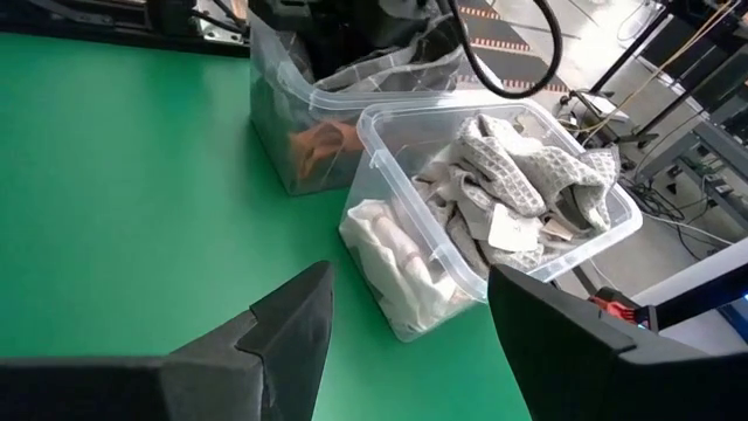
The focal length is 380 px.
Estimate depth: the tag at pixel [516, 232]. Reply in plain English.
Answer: The z-distance from the camera to the tag at pixel [516, 232] is 0.24 m.
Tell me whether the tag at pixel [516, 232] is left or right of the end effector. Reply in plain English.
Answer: With the gripper as reference, the tag at pixel [516, 232] sits to the right.
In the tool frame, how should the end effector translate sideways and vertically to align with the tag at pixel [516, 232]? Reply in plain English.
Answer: To line the gripper up with the tag at pixel [516, 232] in its own frame, it should move 0.08 m to the right and 0.04 m down.
